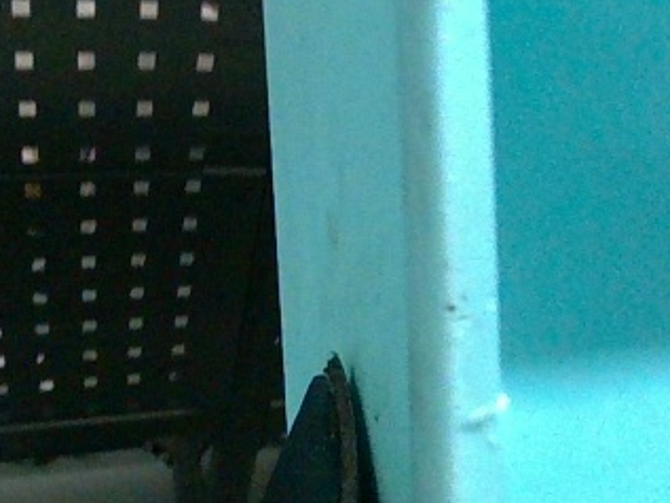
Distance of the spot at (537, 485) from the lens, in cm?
The camera sees the spot at (537, 485) at a depth of 16.3 cm.
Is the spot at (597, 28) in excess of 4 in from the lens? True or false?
True
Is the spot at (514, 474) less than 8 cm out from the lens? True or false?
False
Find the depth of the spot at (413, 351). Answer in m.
Seen from the camera, the spot at (413, 351) lies at a depth of 0.065 m.
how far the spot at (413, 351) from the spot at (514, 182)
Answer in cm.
Measured point to point, the spot at (413, 351) and the spot at (514, 182) are 11.2 cm apart.
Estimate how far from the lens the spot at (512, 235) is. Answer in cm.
The depth of the spot at (512, 235) is 16.9 cm.
